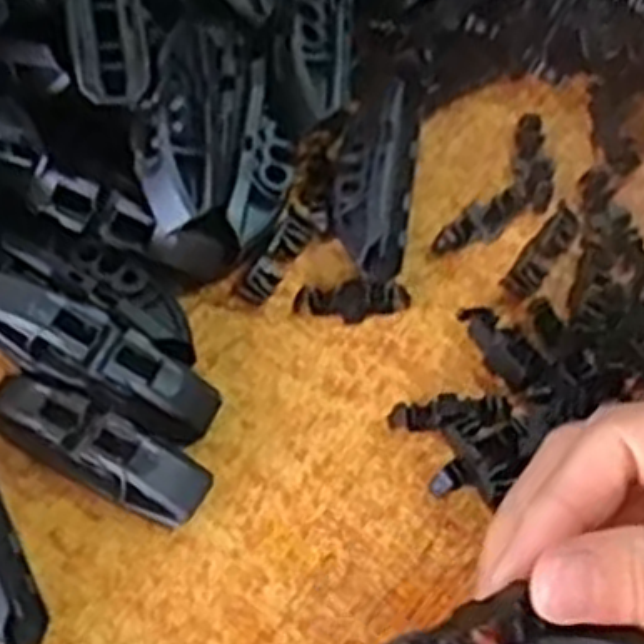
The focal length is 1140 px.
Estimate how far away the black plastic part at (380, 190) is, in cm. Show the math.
Edges: (395, 71), (368, 280)
Real size: about 6.7 cm
Apparent size = sqrt((395 - 368)^2 + (280 - 71)^2) = 211 px
Depth = focal length * real size / apparent size = 1140 * 6.7 / 211 = 36.2 cm
